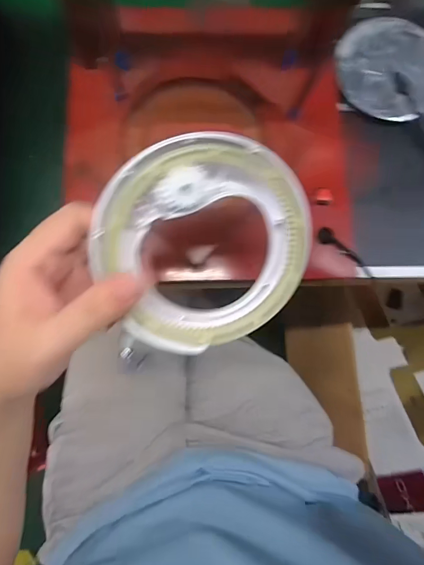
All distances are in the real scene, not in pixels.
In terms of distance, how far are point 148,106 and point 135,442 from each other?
39.5 cm

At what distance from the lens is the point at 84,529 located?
44.5 cm

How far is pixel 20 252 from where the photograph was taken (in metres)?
0.214

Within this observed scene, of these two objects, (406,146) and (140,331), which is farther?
(406,146)

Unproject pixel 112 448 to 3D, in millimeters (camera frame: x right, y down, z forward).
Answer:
(-125, 205, 474)

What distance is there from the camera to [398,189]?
0.428 metres

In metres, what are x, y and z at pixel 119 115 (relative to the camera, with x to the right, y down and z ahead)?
(-0.088, -0.160, 0.329)

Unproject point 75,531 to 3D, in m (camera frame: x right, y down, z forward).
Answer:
(-0.161, 0.289, 0.453)

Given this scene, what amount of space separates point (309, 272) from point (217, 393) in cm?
22.0

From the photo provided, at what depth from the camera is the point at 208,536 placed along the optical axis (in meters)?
0.379

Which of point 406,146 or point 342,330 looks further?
point 342,330

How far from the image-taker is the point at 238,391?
0.535m

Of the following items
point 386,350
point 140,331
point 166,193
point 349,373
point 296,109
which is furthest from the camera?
point 386,350

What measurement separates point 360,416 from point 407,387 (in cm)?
15.8

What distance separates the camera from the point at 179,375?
20.88 inches

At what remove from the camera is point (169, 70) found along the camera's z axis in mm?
338

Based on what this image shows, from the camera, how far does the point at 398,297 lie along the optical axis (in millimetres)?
958

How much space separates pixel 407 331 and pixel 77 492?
0.807 m

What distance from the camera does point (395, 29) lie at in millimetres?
429

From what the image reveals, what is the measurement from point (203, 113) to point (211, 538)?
1.331ft

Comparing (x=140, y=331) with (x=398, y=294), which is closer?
(x=140, y=331)

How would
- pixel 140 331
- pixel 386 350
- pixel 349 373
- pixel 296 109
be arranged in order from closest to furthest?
pixel 140 331 → pixel 296 109 → pixel 349 373 → pixel 386 350
